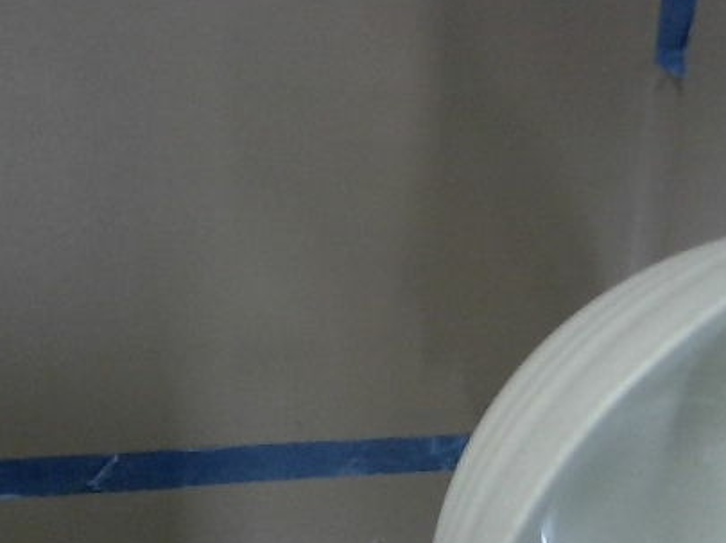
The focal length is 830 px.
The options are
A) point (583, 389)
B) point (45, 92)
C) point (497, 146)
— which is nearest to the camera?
point (583, 389)

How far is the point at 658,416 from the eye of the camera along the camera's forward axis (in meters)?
0.177

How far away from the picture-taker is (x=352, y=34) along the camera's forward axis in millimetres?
193

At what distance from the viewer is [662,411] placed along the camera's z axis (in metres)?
0.176

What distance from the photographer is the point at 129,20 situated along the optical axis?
0.183 metres

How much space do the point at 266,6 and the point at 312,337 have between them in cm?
7.7

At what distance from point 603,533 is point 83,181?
13.9cm

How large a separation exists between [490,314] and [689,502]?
64 mm

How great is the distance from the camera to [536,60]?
0.203 metres

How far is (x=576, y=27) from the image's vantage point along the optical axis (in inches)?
8.02

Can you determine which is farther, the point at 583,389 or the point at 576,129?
the point at 576,129

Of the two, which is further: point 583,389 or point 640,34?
point 640,34

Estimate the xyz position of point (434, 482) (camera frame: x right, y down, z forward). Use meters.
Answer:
(0.019, 0.056, 0.217)

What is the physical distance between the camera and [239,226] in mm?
196

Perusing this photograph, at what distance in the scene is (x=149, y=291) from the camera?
0.637 ft

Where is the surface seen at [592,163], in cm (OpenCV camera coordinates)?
(5.8, -2.7, 21.0)

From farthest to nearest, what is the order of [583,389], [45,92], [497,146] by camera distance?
[497,146], [45,92], [583,389]

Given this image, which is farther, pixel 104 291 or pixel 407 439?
pixel 407 439

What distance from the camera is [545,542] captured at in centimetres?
17.8

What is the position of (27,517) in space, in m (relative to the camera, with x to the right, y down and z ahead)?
(-0.081, 0.059, 0.197)

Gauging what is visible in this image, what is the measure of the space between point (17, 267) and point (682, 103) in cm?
16.6

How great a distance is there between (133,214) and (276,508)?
0.268 feet

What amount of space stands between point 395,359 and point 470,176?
0.161 feet
